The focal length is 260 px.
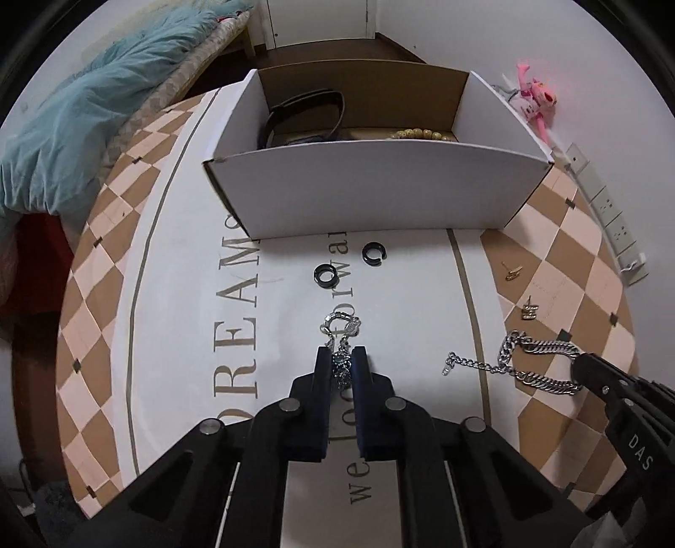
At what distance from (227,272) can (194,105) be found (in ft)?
0.983

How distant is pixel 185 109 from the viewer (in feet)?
0.833

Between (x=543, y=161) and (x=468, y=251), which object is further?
(x=468, y=251)

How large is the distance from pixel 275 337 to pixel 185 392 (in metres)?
0.067

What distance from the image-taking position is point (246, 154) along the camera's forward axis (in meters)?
0.095

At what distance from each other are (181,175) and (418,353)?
0.244m

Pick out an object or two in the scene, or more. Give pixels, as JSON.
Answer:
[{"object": "dark strap", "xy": [304, 114]}, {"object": "small charm bracelet", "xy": [343, 333]}]

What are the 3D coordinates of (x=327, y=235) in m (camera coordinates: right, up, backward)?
(-0.007, 0.032, -0.160)

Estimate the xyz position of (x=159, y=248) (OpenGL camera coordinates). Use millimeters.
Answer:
(-137, 29, -163)

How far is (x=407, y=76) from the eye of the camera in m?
0.151

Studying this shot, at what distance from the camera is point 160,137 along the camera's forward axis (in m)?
0.231

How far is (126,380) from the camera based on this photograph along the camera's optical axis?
126 mm

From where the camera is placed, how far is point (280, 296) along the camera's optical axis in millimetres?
146

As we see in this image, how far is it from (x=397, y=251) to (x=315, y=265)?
51 mm

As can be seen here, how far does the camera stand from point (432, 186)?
0.395 ft

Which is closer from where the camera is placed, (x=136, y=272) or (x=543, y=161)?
(x=543, y=161)

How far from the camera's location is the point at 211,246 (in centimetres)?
16.1

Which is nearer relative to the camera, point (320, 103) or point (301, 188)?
point (301, 188)
